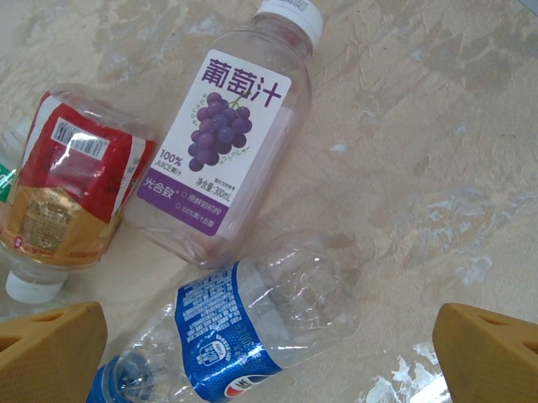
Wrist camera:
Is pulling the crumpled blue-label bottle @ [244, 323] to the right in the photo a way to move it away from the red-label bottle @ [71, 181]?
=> yes
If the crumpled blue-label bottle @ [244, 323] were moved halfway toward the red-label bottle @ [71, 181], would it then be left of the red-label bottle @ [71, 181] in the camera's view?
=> no
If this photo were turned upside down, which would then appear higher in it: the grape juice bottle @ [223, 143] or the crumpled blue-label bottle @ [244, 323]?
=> the crumpled blue-label bottle
